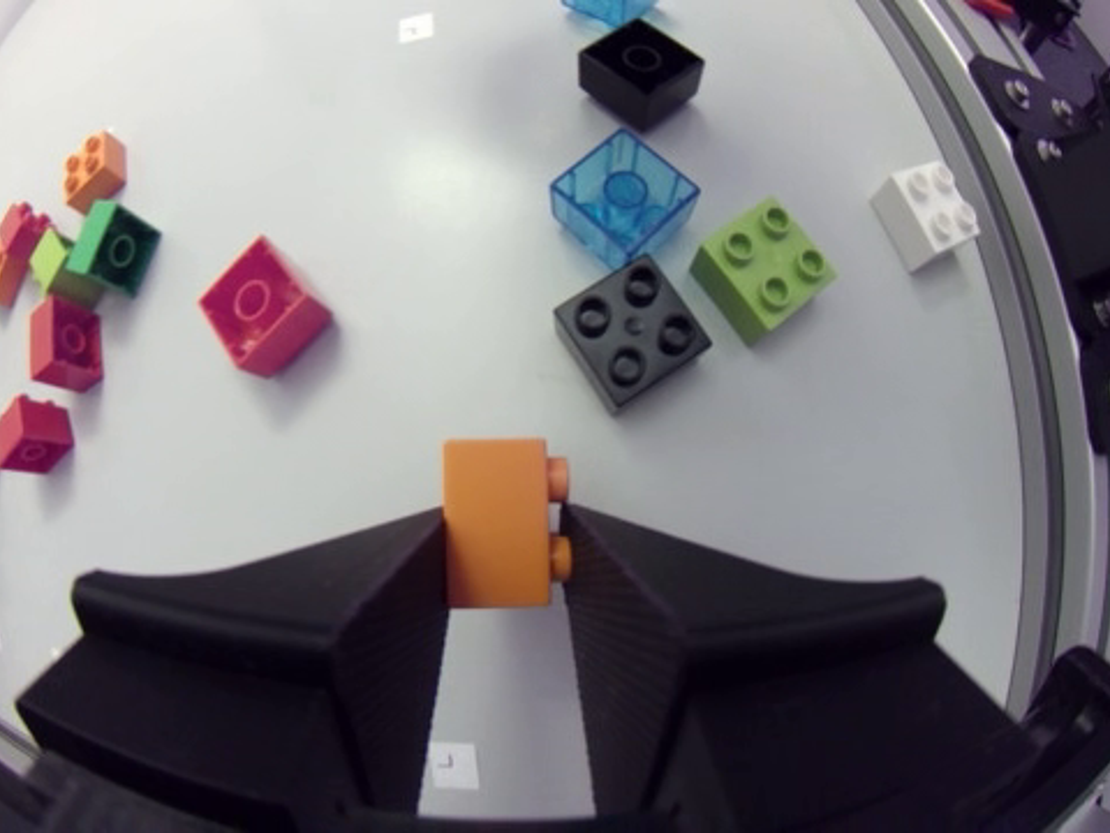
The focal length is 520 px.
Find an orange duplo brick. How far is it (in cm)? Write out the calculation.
Pixel: (498, 521)
Endpoints: (504, 441), (510, 607)
Span in pixels = sqrt((510 - 504)^2 + (607 - 441)^2) = 166 px
Real span: about 3.2 cm
Depth = focal length * real span / span in pixels = 520 * 3.2 / 166 = 10.0 cm
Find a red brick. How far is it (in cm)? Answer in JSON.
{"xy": [264, 301], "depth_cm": 15.5}
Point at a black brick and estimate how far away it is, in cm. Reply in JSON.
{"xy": [632, 332], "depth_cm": 13.4}
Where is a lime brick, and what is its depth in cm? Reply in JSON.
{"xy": [766, 255], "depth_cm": 13.5}
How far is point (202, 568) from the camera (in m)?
0.155
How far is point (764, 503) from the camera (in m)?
0.139
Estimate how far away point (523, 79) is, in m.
0.178
